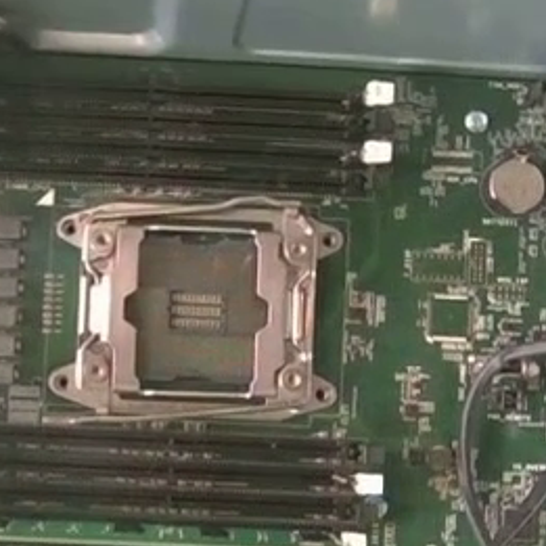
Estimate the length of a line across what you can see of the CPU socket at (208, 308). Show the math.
Actual span ≈ 8.4 cm
Endpoints: (80, 308), (314, 308)
Apparent span = 314 − 80 = 234 px
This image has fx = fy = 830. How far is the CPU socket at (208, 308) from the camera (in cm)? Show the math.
Distance = focal length × actual span / apparent span = 830 × 8.4 / 234 = 29.8 cm
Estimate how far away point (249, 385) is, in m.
0.30
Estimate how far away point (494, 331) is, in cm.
30.2
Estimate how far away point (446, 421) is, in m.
0.30
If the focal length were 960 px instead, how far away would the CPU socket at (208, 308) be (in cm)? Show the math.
Distance = focal length × actual span / apparent span = 960 × 8.4 / 234 = 34.5 cm
